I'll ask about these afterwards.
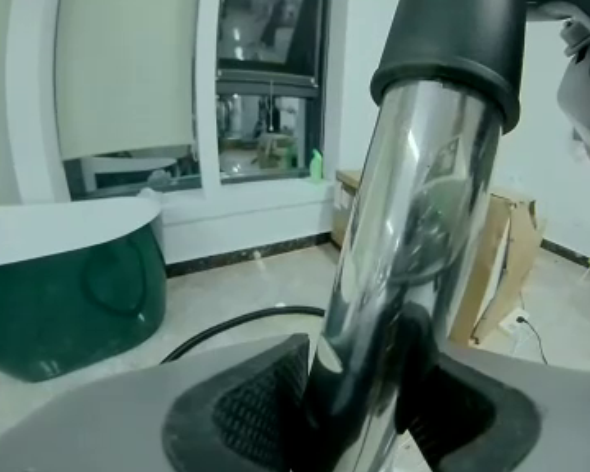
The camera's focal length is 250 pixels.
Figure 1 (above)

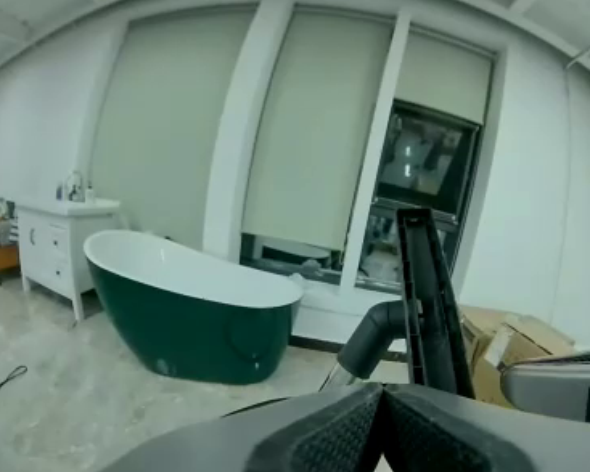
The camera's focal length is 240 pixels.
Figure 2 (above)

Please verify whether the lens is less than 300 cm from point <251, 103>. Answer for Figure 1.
Yep.

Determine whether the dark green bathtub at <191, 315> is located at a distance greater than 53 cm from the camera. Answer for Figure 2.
Yep.

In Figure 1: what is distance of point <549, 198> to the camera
Around 140 cm.

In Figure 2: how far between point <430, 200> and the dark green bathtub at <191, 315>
Around 166 cm.

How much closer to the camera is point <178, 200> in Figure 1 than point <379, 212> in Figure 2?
33 cm.

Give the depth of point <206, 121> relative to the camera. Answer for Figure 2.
Around 181 cm.

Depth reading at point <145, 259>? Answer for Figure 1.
Around 95 cm.

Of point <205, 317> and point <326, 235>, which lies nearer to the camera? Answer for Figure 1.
Point <205, 317>.

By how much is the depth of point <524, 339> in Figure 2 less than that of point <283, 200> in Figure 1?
91 cm.

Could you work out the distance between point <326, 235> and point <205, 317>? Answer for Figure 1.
Around 95 cm.

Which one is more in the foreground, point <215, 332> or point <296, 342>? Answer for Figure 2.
Point <215, 332>.

